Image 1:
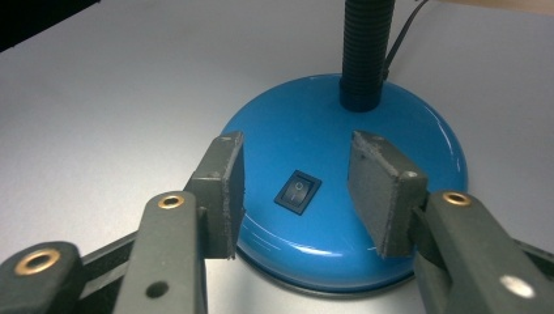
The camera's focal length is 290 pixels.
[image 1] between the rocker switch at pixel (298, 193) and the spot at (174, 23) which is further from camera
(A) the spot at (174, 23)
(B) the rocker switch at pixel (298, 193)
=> A
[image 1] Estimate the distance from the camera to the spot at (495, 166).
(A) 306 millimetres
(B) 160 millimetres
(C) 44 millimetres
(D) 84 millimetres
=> B
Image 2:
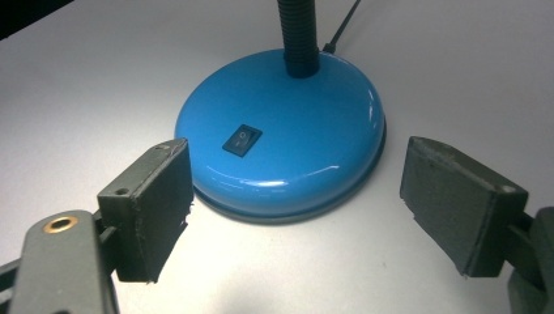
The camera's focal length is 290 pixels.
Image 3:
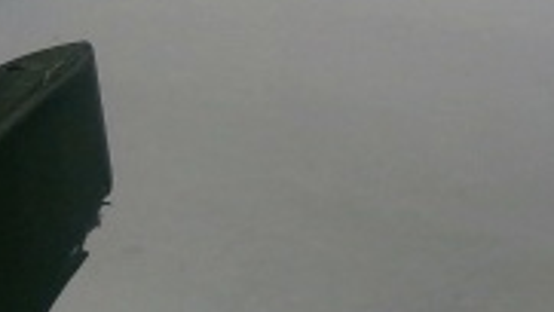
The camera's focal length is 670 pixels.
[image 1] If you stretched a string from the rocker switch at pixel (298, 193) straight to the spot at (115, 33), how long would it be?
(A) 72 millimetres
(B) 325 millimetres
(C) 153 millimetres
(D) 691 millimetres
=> B
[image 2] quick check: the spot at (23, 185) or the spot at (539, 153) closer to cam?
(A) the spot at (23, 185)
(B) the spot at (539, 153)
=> B
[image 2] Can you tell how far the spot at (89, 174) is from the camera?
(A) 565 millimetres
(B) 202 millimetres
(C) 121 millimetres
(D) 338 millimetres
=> B
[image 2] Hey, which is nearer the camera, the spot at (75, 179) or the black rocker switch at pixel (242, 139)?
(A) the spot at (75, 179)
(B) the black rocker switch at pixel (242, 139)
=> B
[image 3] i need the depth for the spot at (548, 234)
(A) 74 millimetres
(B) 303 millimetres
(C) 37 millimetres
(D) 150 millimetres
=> D
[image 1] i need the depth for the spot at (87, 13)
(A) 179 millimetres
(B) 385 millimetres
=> B
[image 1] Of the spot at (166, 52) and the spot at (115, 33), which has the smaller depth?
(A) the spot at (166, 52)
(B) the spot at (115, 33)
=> A
